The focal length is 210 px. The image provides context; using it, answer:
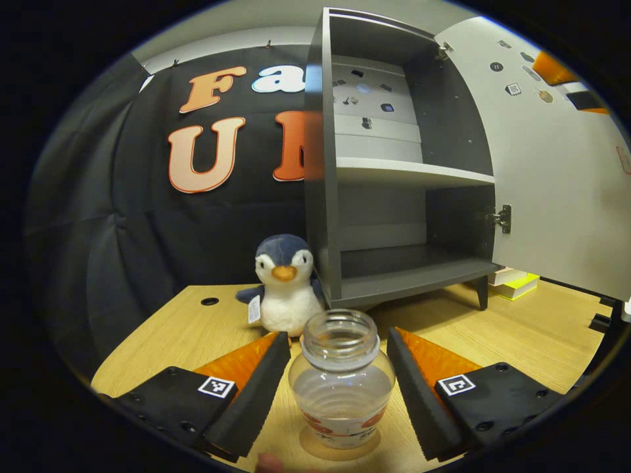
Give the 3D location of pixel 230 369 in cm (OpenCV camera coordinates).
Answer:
(-4.9, 8.2, 8.7)

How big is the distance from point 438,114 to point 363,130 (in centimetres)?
24.3

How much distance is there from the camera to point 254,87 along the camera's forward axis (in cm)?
63.1

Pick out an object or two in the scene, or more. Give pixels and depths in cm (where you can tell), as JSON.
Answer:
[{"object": "bottle", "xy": [340, 380]}, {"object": "plush penguin", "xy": [284, 284], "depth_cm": 35.3}, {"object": "wooden desk", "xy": [526, 336]}, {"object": "round coaster", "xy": [338, 454]}, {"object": "cabinet", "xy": [375, 190], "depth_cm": 53.8}]

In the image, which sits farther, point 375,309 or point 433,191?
point 433,191

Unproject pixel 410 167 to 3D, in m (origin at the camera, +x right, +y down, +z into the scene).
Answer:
(0.136, -0.116, 0.269)

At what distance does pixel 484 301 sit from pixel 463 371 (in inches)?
16.41

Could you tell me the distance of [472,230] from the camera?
390mm

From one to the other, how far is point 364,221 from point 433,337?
1.204 feet

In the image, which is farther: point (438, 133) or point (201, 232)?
point (201, 232)

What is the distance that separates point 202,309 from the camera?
0.492 metres

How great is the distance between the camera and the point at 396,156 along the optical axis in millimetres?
564

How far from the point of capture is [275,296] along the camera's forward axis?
1.204 ft

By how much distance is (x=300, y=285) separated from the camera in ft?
1.223

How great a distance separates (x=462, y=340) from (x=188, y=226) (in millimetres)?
892

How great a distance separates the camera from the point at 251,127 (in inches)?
25.53

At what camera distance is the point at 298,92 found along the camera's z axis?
650mm

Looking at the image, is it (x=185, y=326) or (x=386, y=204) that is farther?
(x=386, y=204)
